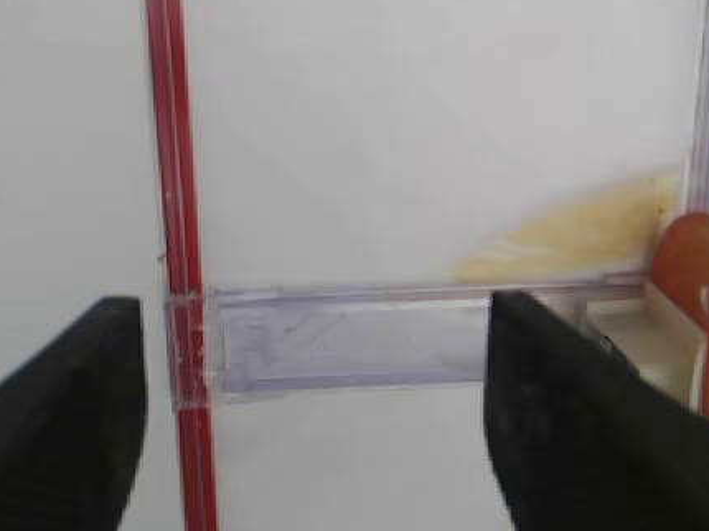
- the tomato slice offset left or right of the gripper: right 4.3 in
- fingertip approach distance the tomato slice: 3.9 in
